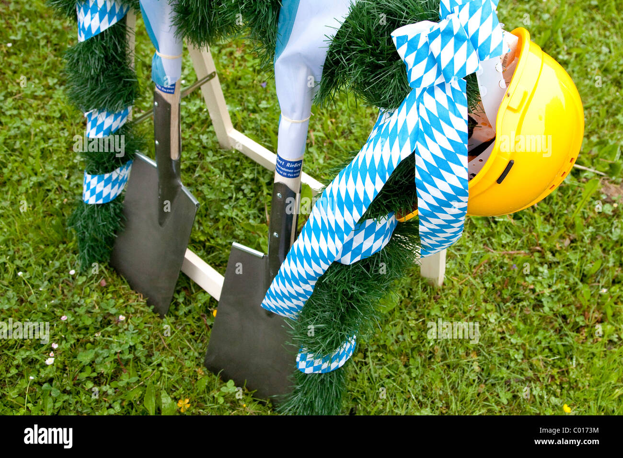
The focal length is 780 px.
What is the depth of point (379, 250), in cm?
112.1
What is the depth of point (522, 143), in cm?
100.7
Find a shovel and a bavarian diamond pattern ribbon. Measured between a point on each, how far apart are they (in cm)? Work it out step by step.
Shovel: pixel (157, 211), depth: about 145.2 cm
Bavarian diamond pattern ribbon: pixel (105, 185), depth: about 146.3 cm
Difference across the image: about 11.1 cm
Depth difference = 146.3 - 145.2 = 1.1 cm
Distance = sqrt(difference across the image^2 + depth difference^2) = sqrt(11.1^2 + 1.1^2) = 11.2 cm
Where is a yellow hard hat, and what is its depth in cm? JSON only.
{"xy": [529, 136], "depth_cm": 100.8}
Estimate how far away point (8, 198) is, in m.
1.61
